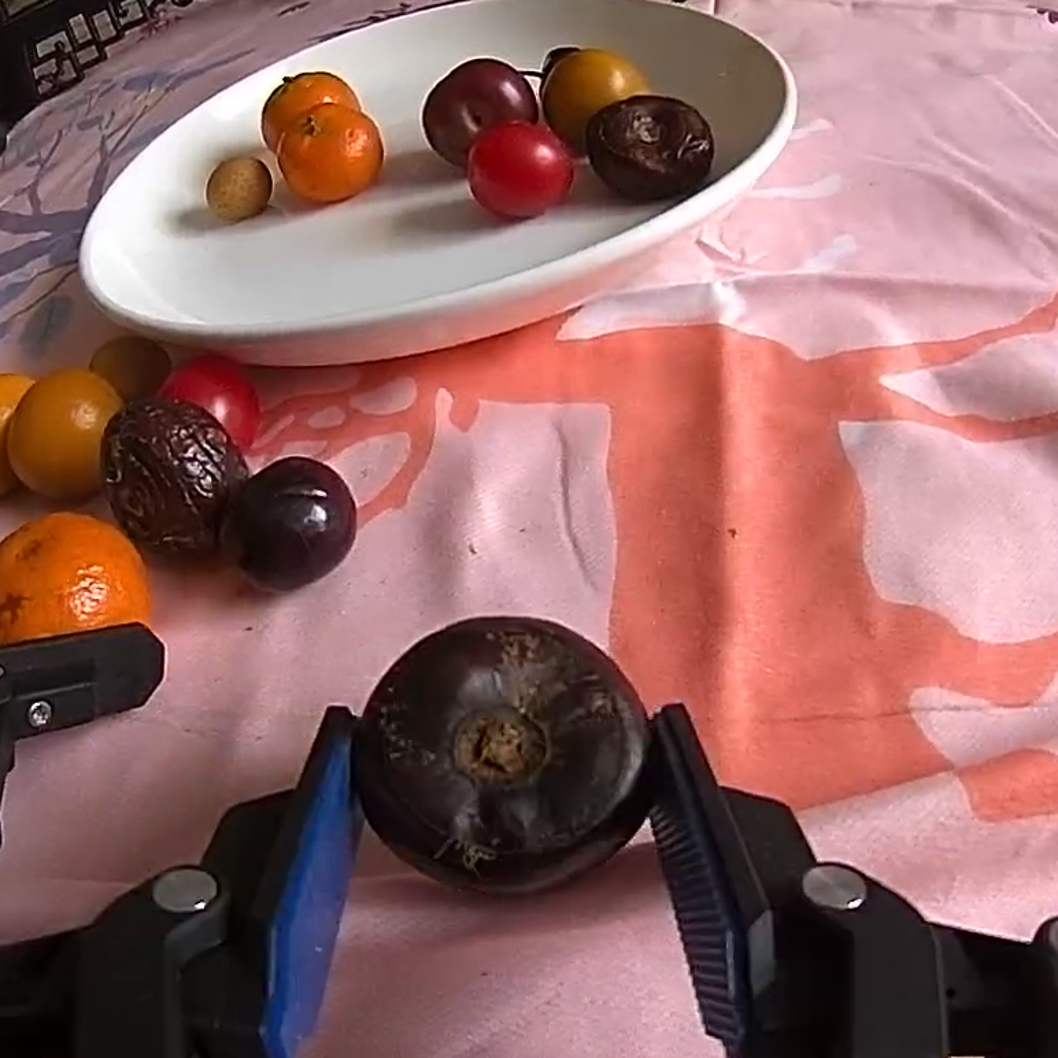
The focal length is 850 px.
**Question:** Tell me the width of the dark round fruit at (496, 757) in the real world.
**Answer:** About 0.038 meters.

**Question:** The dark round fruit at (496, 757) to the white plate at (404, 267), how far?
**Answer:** Roughly 0.183 meters in a straight line.

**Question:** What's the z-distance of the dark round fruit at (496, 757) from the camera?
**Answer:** 0.104 meters.

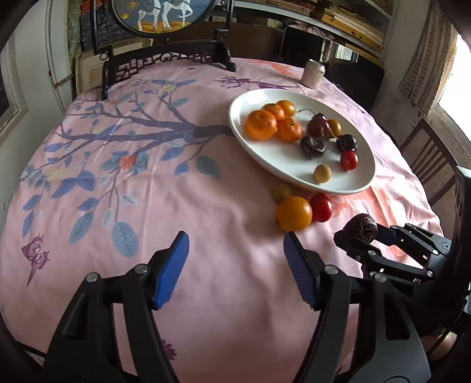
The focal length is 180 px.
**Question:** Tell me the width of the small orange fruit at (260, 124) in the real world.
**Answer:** About 0.043 meters.

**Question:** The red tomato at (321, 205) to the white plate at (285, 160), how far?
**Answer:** Roughly 0.084 meters in a straight line.

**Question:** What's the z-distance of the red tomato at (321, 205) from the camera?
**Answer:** 0.179 meters.

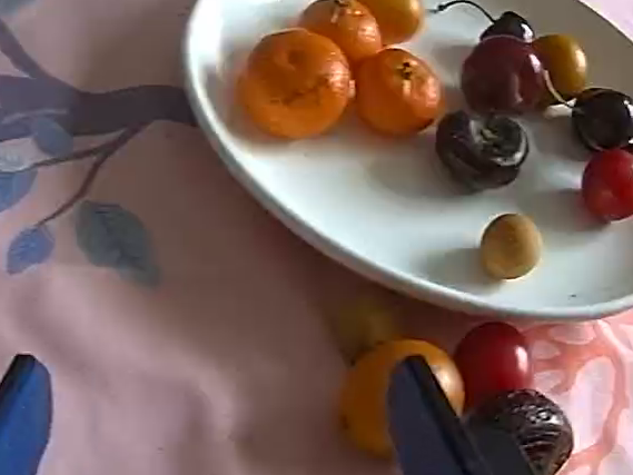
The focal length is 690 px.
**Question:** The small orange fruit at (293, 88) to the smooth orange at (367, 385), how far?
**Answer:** Roughly 0.120 meters in a straight line.

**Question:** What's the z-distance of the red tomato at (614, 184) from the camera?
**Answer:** 0.251 meters.

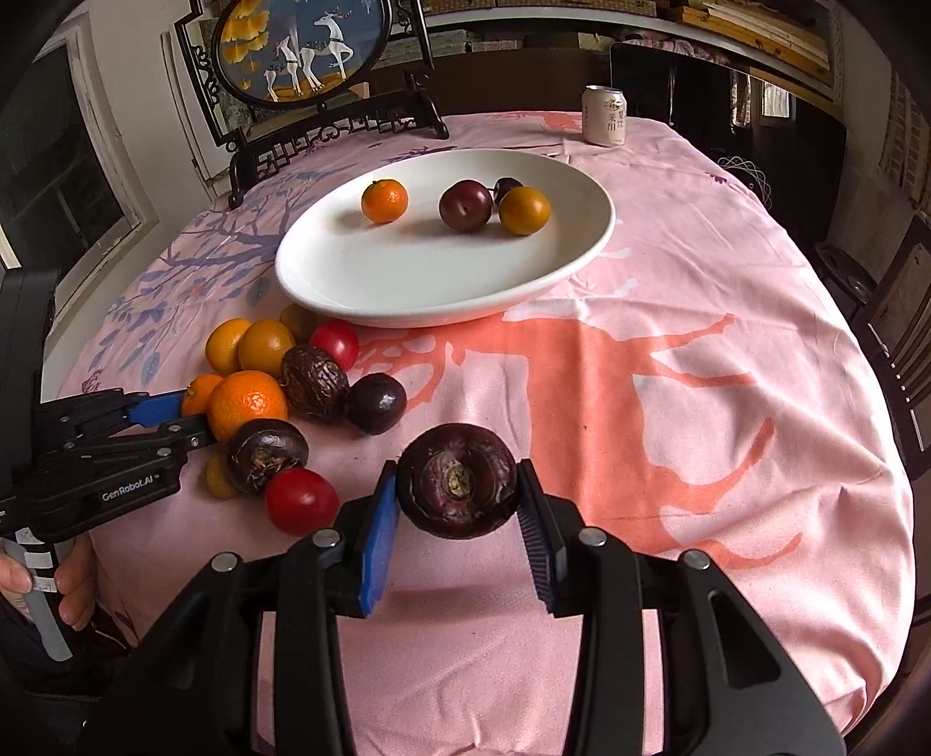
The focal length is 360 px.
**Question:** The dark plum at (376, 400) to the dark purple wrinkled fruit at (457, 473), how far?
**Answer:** Roughly 0.061 meters in a straight line.

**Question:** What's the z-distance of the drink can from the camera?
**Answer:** 0.345 meters.

